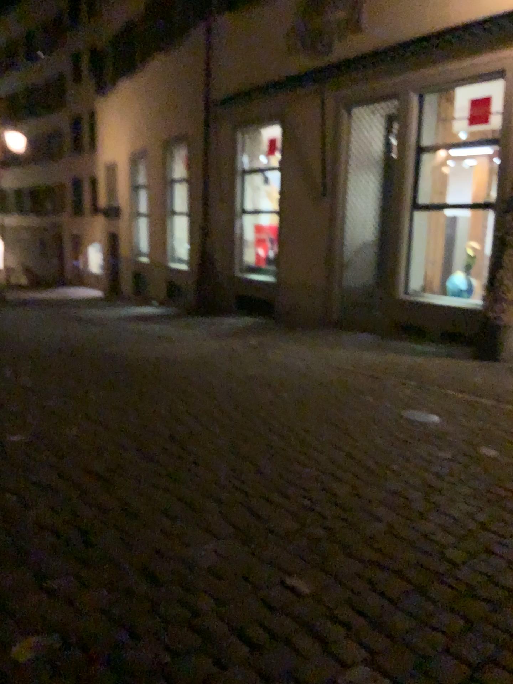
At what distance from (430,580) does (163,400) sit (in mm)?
2701

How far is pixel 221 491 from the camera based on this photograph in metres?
3.17

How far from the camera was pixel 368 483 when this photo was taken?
3.41 meters

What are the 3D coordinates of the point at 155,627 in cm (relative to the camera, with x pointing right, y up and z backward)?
(-35, -102, -200)

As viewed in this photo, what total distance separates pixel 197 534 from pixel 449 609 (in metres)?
1.11

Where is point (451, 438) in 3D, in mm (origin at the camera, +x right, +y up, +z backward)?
(1477, -781, -4324)

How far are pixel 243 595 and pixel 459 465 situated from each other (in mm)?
2161

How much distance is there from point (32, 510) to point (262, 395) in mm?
2389

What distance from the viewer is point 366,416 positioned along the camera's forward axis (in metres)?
4.61

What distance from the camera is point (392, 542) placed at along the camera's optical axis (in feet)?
8.90

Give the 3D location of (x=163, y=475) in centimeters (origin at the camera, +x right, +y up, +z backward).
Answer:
(-53, -82, -332)

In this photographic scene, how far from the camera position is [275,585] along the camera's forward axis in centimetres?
230

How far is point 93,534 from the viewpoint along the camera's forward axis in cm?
261

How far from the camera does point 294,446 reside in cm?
398

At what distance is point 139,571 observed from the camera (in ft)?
7.73

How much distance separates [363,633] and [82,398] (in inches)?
122

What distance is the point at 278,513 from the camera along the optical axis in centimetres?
294
